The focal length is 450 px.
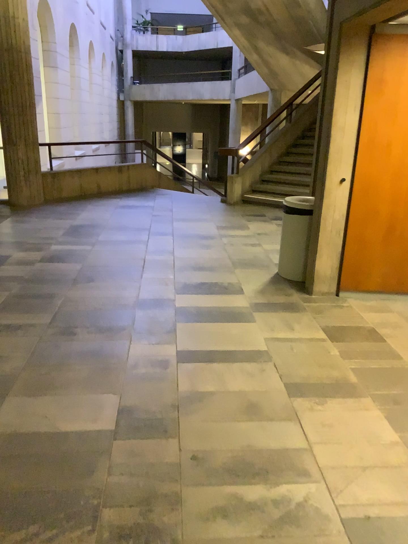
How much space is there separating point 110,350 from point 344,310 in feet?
6.17

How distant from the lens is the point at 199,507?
1743mm

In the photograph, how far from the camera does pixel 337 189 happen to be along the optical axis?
142 inches

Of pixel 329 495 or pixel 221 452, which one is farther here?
pixel 221 452

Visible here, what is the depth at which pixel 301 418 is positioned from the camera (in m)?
2.29

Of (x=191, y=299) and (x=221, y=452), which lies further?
(x=191, y=299)

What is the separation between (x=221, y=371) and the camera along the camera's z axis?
268 cm

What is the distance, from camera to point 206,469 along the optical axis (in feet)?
6.34

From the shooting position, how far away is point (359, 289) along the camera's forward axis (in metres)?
3.87

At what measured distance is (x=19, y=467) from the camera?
6.26 feet

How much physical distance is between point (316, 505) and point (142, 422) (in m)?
0.87

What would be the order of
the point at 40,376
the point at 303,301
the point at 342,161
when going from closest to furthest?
1. the point at 40,376
2. the point at 342,161
3. the point at 303,301

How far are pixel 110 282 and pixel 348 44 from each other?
2667 mm

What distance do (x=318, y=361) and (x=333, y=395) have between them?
0.37m

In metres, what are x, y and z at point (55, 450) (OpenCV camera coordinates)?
(-0.65, 0.82, 2.01)

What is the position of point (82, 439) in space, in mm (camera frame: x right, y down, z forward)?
(-550, 796, 2074)

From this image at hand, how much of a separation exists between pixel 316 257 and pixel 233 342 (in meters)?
1.27

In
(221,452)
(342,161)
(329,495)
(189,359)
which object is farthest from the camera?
(342,161)

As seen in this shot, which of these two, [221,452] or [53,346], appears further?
[53,346]

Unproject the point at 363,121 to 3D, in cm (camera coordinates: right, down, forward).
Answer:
(121, -110, 343)

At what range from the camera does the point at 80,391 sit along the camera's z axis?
245 cm

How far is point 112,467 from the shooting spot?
6.29 ft

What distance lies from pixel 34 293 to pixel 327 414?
2.54 m
